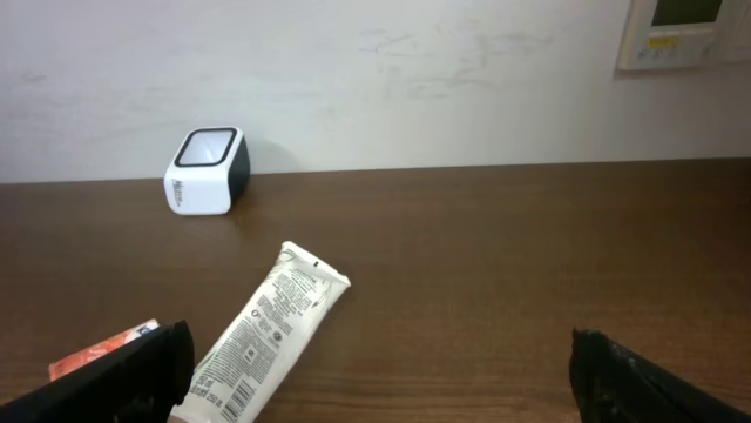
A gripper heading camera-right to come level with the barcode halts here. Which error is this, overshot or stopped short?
Overshot.
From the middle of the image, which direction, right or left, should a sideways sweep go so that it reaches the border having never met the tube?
Right.
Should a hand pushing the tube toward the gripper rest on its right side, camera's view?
No.
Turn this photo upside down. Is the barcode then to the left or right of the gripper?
Right.
